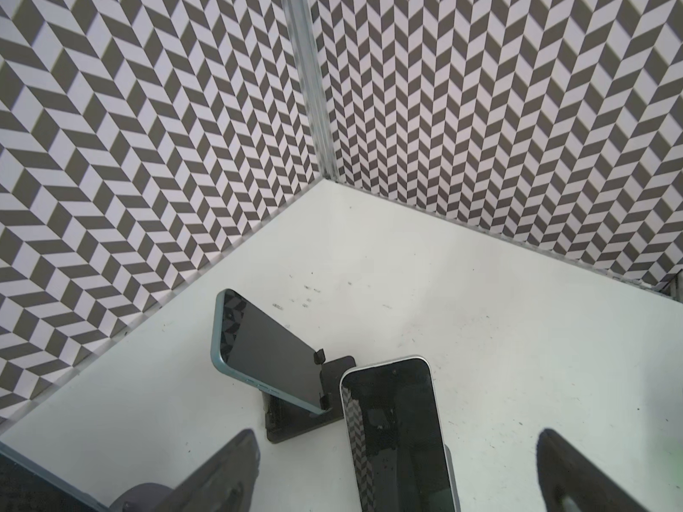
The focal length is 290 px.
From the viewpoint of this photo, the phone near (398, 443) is 0.21 meters away.
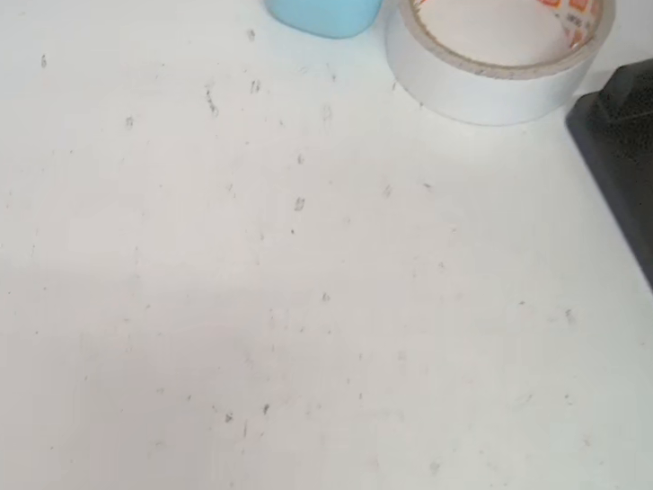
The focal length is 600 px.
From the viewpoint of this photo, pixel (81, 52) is 0.33 meters away.
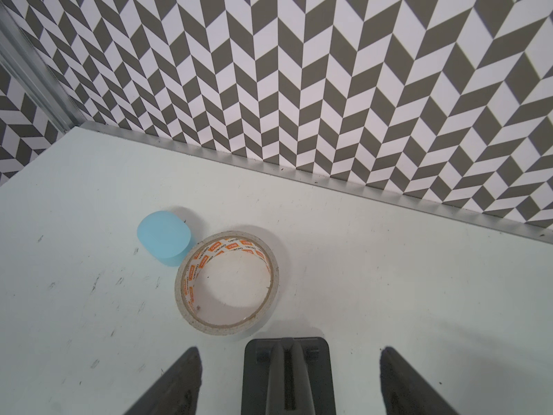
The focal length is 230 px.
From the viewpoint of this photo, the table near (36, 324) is 0.21 meters away.
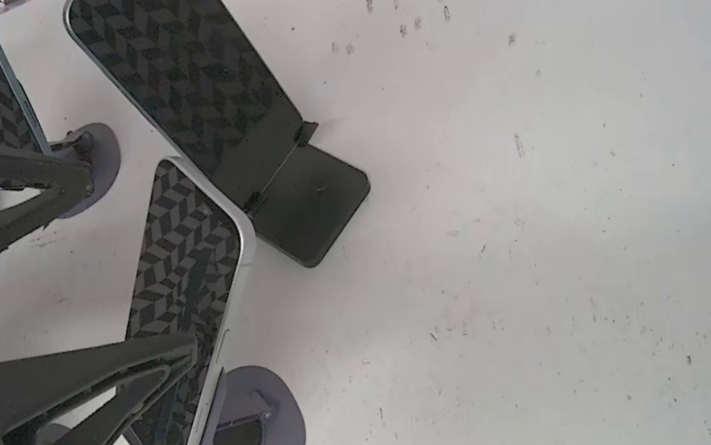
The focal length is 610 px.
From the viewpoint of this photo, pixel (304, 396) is 0.35 meters away.
